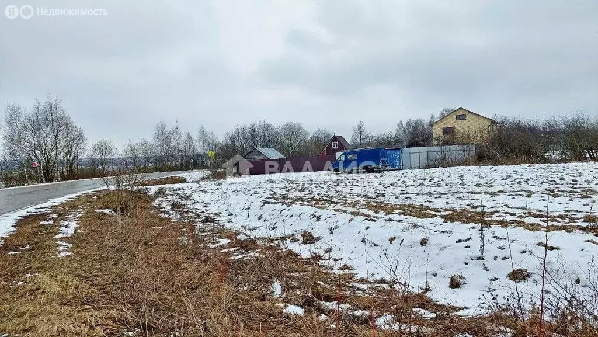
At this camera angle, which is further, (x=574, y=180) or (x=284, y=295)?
(x=574, y=180)

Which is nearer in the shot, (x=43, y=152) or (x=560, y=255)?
(x=560, y=255)

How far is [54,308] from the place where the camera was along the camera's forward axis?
340cm

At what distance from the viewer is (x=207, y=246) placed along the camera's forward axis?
22.2 ft

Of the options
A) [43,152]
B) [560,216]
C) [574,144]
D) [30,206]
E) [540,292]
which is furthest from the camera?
[43,152]

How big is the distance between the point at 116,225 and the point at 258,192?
7.44m

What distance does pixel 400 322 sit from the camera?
323 centimetres

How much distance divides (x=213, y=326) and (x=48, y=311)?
183 centimetres

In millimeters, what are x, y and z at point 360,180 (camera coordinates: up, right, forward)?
(-681, 3420, 17562)

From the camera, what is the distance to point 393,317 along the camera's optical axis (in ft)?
11.3

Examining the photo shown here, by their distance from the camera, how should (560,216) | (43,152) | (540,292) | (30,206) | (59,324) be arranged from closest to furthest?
(59,324)
(540,292)
(560,216)
(30,206)
(43,152)

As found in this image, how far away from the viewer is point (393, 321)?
3.33m

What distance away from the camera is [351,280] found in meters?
4.87

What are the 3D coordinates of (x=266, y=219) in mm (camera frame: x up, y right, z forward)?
(-1579, -1008, 9836)

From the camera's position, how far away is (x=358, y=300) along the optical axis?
13.1 feet

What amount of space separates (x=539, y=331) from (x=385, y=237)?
11.6ft

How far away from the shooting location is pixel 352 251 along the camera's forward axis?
6.25m

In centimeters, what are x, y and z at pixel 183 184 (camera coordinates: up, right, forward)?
(-123, -898, 2464)

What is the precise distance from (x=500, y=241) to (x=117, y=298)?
556cm

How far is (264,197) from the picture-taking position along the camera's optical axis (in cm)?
1323

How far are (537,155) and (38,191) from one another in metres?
32.1

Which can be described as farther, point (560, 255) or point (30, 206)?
point (30, 206)

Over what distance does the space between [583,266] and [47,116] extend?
42.8 metres
